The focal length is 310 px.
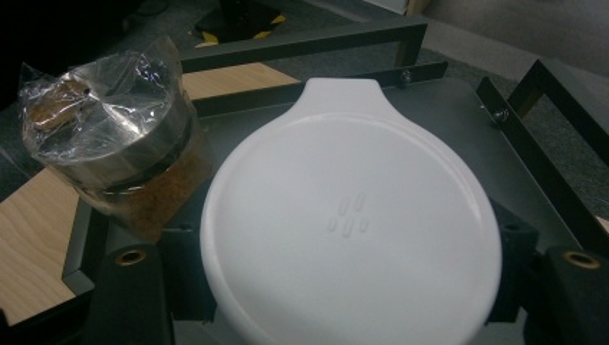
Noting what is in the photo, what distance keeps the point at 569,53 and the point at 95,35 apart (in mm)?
2158

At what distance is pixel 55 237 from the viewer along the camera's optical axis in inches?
15.33

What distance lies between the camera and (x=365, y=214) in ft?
0.266

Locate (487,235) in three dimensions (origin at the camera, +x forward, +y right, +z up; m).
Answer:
(0.077, 0.046, -0.015)

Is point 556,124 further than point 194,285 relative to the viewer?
Yes

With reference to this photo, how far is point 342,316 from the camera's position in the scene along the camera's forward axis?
7.0 cm

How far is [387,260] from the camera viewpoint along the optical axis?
76mm

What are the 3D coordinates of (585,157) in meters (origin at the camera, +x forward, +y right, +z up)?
(1.139, 1.033, 0.056)

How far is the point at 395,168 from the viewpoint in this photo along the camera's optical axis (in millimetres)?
87

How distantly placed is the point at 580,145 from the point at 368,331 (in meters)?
1.508

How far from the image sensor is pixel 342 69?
58.21 inches

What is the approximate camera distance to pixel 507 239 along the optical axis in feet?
0.259

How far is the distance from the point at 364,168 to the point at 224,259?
1.71 inches

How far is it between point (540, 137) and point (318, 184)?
144.5 centimetres

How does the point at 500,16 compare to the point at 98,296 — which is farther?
the point at 500,16

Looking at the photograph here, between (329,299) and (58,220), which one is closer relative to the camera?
(329,299)

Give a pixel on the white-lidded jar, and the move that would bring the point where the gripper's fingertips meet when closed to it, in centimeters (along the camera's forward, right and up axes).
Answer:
[351,230], offset (-3.3, 0.3, -0.8)

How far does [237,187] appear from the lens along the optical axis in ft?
0.275
